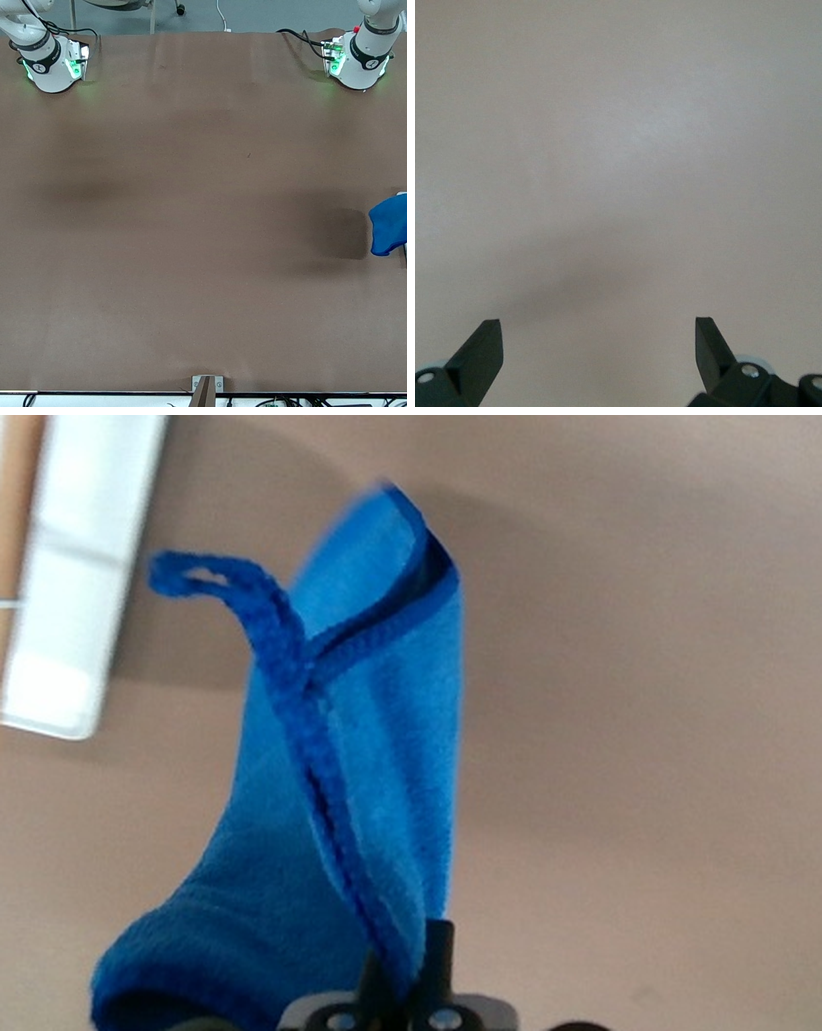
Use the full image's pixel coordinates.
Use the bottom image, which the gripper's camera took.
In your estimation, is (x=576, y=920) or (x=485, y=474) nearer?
(x=485, y=474)

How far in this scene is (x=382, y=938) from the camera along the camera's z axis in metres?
0.174

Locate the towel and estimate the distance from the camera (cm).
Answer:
(346, 785), 17.9 cm

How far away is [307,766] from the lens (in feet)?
0.582

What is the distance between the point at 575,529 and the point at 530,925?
0.966ft

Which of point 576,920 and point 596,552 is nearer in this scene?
point 596,552

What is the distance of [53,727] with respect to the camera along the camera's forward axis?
0.428 meters

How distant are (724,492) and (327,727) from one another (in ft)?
1.090

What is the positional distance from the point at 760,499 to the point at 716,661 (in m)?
0.102

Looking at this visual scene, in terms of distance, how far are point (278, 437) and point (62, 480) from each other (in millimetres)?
103

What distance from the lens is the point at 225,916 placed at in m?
0.203

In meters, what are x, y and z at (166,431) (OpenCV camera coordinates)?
(-0.116, -0.140, 0.365)

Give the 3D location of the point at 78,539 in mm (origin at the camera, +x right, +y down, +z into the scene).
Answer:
(-163, -91, 381)

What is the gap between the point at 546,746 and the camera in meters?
0.481

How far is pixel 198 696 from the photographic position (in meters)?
0.435

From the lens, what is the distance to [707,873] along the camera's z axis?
0.554 metres

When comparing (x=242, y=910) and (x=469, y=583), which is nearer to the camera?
(x=242, y=910)

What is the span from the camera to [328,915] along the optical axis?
0.205 m
